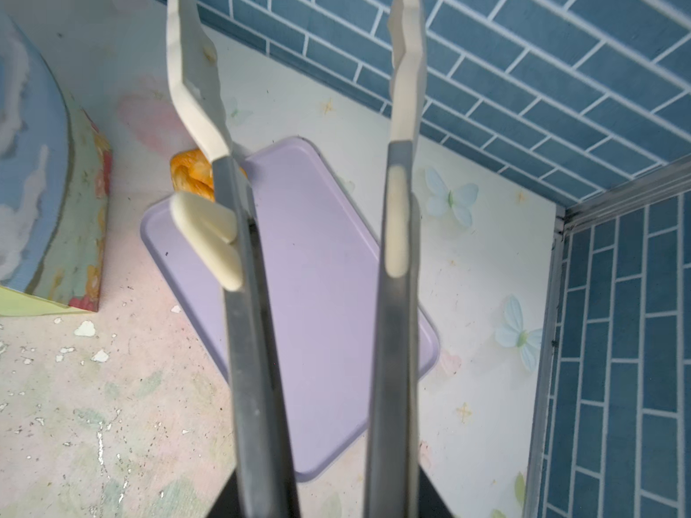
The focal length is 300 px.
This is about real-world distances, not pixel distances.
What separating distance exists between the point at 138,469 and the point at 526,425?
0.532m

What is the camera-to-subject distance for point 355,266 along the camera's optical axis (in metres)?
0.446

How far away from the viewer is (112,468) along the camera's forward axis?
11.93 inches

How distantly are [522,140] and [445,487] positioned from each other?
0.508 metres

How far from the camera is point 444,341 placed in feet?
1.519

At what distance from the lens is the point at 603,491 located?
421mm

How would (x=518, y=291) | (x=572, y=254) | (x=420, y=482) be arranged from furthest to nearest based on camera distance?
(x=572, y=254) → (x=518, y=291) → (x=420, y=482)

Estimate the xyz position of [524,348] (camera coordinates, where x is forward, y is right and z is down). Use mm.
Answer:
(502, 286, 136)

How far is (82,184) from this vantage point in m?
0.279

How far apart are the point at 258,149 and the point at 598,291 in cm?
61.0

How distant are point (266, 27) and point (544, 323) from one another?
0.643m

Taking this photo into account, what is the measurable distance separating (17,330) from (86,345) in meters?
0.074

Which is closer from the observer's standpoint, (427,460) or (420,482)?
(420,482)

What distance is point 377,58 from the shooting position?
1.538 ft

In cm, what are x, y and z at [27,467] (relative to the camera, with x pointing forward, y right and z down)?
(28.2, -34.0, 20.7)

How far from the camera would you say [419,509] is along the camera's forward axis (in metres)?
0.062

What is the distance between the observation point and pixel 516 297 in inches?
20.60

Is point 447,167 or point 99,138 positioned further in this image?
point 447,167

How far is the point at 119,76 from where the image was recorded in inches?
16.44

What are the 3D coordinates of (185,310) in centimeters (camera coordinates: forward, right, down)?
(36.2, -20.4, 6.2)

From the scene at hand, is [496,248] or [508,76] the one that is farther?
[496,248]

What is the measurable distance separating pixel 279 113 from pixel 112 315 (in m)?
0.359

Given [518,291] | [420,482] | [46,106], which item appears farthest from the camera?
[518,291]
